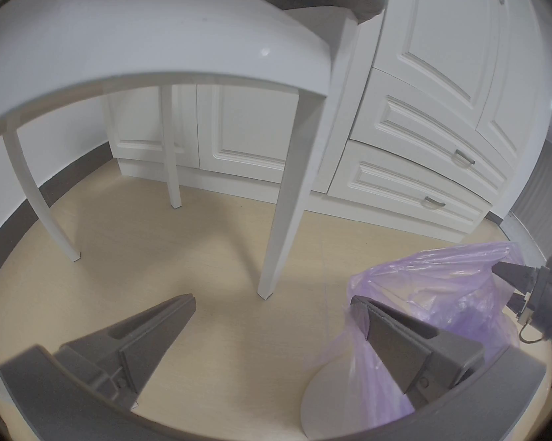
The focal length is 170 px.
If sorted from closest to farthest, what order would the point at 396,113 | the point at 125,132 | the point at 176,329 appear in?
the point at 176,329
the point at 396,113
the point at 125,132

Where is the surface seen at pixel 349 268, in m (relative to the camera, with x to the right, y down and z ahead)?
(0.197, 0.128, 0.431)

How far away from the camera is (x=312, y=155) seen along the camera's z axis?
0.14 metres

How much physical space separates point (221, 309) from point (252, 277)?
0.10m

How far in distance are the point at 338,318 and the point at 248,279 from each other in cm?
21.2

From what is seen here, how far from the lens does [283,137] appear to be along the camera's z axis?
1.354ft

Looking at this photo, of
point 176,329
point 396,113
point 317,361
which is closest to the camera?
point 176,329

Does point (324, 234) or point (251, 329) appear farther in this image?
point (324, 234)

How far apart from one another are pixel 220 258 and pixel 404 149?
560 mm

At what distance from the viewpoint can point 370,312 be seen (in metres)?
0.07

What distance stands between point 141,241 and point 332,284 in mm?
492

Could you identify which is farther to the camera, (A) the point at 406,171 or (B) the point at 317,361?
(A) the point at 406,171

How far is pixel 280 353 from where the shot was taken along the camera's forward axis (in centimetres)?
26.4

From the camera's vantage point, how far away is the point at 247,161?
469mm

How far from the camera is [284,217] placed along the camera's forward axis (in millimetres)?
191

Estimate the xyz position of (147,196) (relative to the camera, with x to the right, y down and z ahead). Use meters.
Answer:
(-0.430, -0.077, 0.487)

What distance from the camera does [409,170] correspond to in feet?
1.38

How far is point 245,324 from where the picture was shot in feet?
0.96

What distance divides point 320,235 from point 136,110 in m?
0.69

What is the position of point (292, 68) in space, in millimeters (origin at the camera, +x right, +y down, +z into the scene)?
(9, -77, 68)

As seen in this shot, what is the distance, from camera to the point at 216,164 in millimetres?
480

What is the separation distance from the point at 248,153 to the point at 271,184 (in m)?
0.12

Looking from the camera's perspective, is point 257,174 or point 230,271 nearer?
point 230,271
